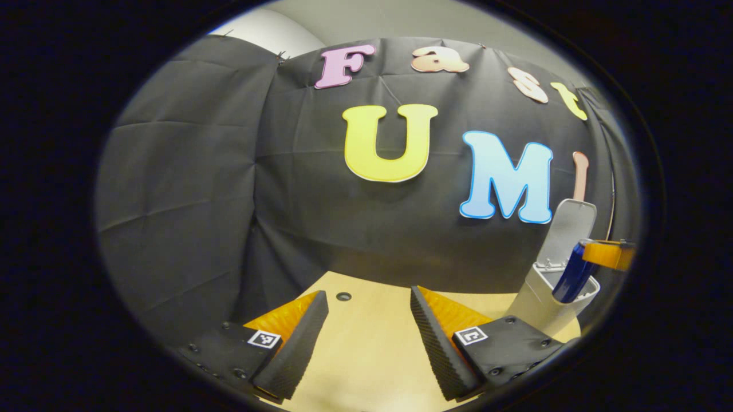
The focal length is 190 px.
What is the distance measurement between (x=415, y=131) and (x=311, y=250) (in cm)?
71.6

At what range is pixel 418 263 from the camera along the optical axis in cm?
64.7

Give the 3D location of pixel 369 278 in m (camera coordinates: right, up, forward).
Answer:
(0.006, -0.341, 0.741)

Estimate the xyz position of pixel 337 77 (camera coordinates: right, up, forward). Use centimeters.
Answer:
(-14.0, 69.7, 63.3)

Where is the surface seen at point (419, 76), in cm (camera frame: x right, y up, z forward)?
(21.2, 61.9, 53.7)

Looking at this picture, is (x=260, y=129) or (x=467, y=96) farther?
(x=260, y=129)

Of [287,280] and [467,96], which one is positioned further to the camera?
[287,280]

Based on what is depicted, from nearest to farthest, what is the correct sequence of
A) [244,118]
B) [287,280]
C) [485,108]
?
[485,108]
[244,118]
[287,280]

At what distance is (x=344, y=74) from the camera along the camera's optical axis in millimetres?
622

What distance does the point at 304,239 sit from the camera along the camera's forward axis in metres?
0.803

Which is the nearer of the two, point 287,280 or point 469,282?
point 469,282

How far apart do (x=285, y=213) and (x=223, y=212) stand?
31.1 cm

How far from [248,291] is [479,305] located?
1119 millimetres

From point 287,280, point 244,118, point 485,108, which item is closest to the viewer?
point 485,108

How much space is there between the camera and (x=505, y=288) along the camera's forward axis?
54.4 cm

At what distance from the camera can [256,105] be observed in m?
0.680

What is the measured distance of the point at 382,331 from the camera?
470 millimetres

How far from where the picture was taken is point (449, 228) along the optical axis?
0.592 m

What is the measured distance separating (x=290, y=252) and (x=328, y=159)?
0.552m

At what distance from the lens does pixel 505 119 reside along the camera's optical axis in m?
0.457

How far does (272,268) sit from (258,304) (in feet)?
0.963

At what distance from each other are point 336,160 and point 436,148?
380mm

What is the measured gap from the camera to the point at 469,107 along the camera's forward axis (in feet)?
1.634
